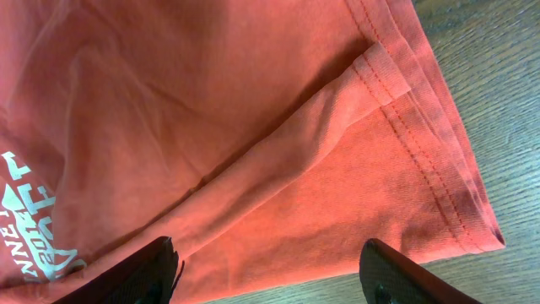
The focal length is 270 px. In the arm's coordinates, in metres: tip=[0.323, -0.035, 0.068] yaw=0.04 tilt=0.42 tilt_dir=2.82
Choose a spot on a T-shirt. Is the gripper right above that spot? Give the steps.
T-shirt: pixel (237, 126)
Spot straight below the gripper: (318, 176)
Gap right in the image ≈ -0.054 m
Gap up in the image ≈ 0.026 m
Image right, in the arm's axes = (cos(yaw), sin(yaw)) = (cos(0.04), sin(0.04)) = (0.999, 0.040)
Image up, in the arm's axes = (-sin(yaw), cos(yaw)) = (-0.040, 0.999)
Move = gap right × image right + gap up × image up = -0.054 × (0.999, 0.040) + 0.026 × (-0.040, 0.999) = (-0.055, 0.024) m
Target = tip + move = (0.323, -0.035) + (-0.055, 0.024) = (0.268, -0.011) m
Distance to move = √((-0.055)² + 0.024²) = 0.060 m
Lined up (within 0.02 m)? 0.060 ≥ 0.02, so no
